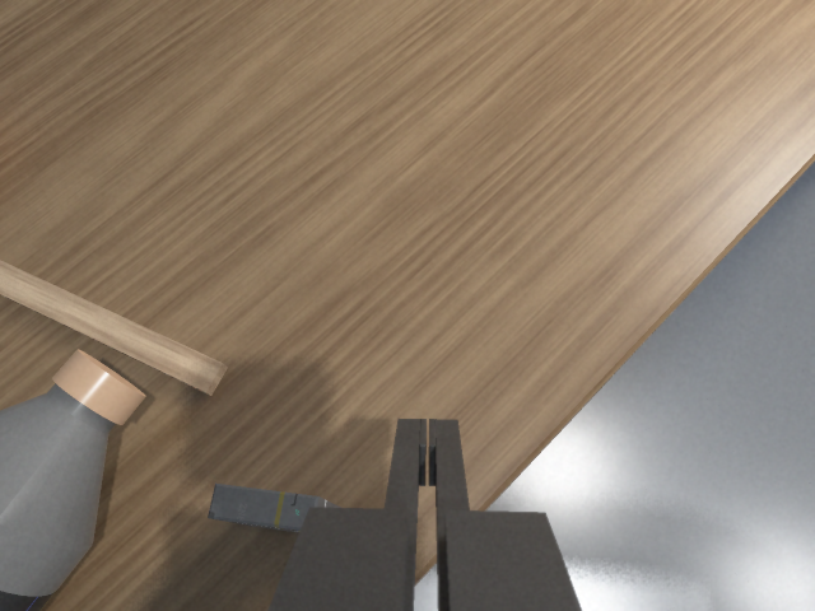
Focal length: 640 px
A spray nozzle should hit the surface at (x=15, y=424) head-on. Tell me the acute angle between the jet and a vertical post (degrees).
Around 32°

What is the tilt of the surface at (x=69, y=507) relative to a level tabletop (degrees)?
Around 75°

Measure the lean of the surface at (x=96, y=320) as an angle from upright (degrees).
Around 90°

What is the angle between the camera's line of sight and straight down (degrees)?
Around 22°

